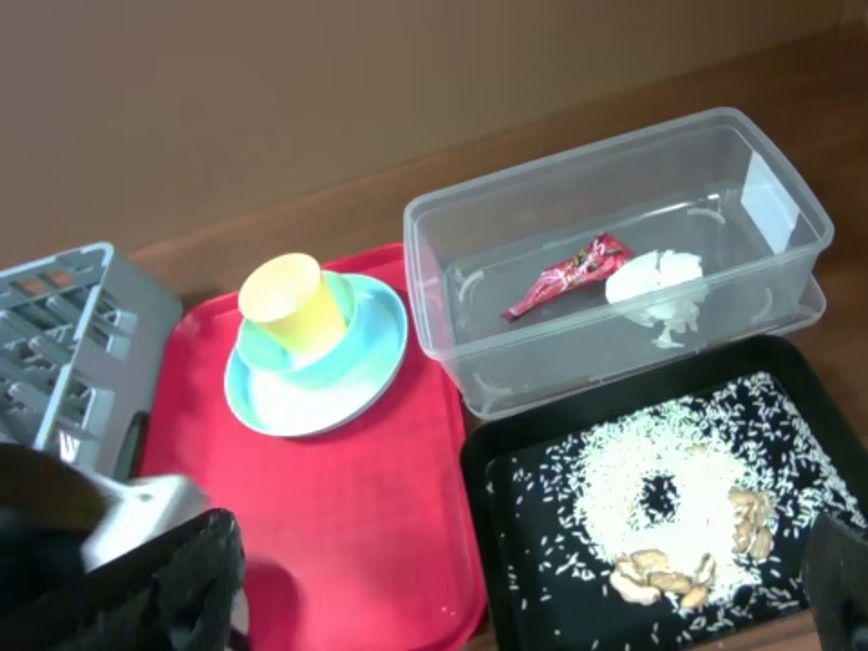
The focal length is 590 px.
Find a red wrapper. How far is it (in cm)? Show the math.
Location: (606, 254)
Opposite edges: (506, 317), (622, 244)
Span in the image = √((622 - 506)² + (317 - 244)²) = 137 px
Real span ≈ 13.1 cm
Depth = focal length · real span / span in the image = 590 · 13.1 / 137 = 56.4 cm
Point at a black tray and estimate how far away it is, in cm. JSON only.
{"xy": [698, 373], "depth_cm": 46.7}
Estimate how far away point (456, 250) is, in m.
0.58
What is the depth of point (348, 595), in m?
0.43
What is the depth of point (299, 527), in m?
0.47
